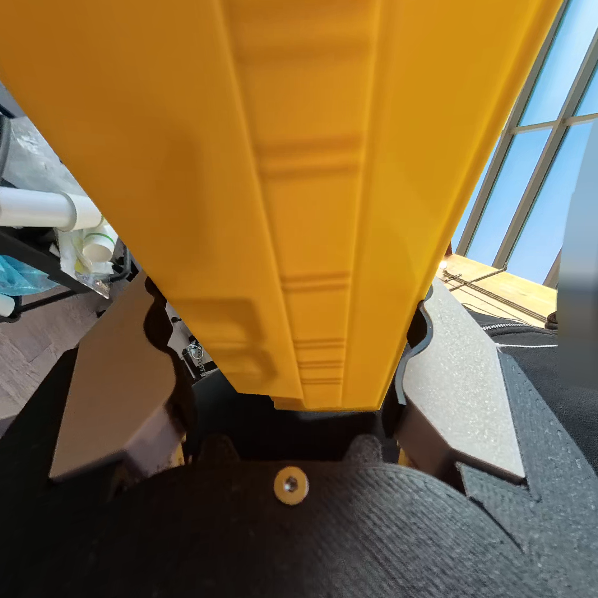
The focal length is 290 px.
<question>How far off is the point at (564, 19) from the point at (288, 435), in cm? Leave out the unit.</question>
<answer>627.4</answer>
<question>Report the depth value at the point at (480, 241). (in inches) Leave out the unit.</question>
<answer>181.0</answer>
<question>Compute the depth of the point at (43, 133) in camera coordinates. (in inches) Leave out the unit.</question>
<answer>2.3</answer>
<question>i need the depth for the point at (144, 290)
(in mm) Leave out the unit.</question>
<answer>106</answer>
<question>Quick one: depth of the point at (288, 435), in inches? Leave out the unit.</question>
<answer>6.9</answer>
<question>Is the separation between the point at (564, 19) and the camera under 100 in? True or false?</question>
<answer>False</answer>
